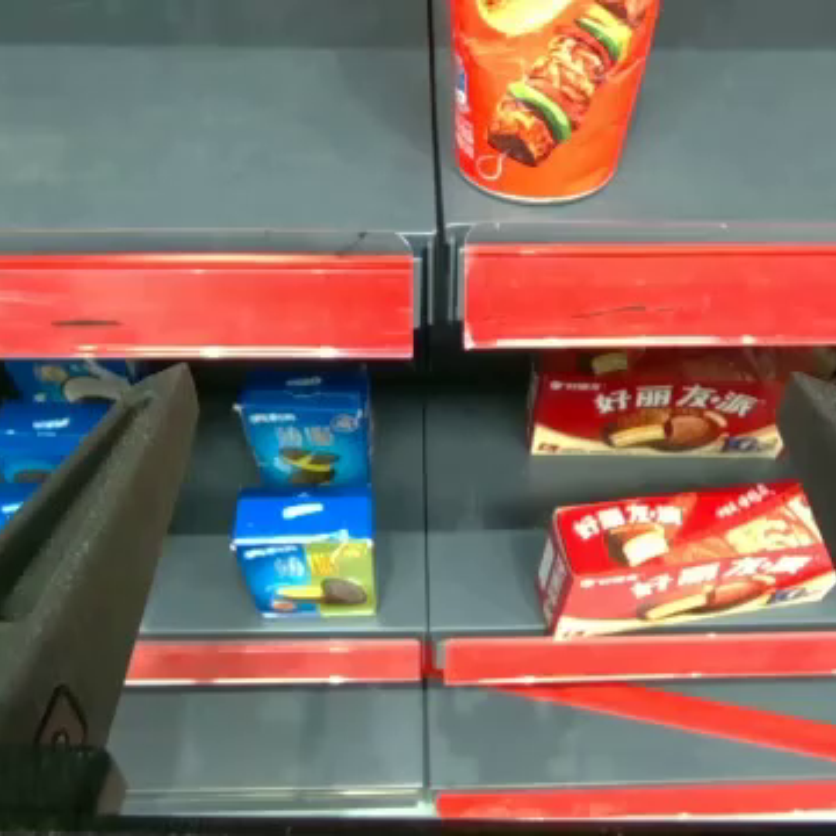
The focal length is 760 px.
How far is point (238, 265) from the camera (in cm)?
28.0
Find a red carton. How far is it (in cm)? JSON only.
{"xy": [676, 558], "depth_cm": 52.9}
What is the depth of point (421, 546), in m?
0.637
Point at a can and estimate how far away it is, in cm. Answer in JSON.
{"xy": [551, 54], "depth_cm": 24.7}
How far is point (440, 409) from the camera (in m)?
0.720
